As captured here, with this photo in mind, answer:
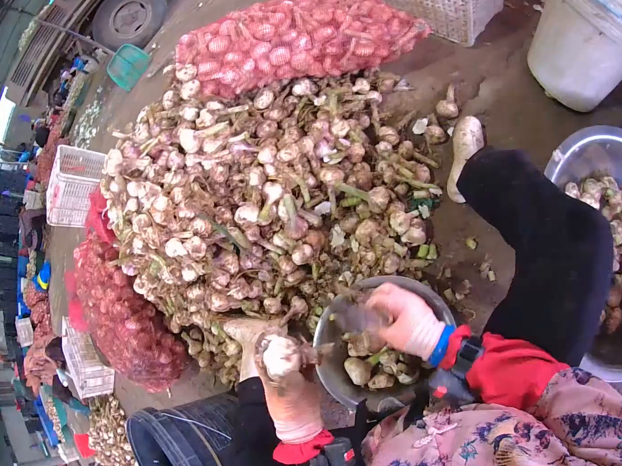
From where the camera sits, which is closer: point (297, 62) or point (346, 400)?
point (346, 400)

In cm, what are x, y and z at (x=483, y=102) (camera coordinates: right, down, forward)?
(50.1, -40.2, 65.0)

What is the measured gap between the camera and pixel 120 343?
0.756 m

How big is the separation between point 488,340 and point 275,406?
0.988 ft

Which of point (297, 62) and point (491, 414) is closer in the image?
point (491, 414)

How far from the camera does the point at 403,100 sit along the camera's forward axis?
0.747 metres

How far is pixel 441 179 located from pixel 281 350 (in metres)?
0.593

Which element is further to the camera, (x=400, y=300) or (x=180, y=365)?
(x=180, y=365)

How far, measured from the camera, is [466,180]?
50.6 centimetres

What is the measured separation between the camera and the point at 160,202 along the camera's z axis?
57.4cm

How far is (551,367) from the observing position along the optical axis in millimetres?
222

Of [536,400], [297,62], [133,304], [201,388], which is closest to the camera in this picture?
[536,400]

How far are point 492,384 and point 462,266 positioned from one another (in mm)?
404

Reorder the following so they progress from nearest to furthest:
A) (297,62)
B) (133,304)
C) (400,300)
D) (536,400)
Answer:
(536,400) → (400,300) → (297,62) → (133,304)

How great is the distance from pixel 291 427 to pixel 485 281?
0.553 meters

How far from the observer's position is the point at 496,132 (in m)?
0.656

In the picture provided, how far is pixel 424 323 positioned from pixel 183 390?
1172 mm

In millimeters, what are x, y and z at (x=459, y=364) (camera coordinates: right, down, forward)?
(195, 172, 302)

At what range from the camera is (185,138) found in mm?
591

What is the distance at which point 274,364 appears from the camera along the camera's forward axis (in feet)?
1.062

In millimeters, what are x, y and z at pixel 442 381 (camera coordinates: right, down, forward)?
(168, 190, 294)

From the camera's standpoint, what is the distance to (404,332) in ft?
1.144

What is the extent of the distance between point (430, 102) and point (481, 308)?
0.602 metres
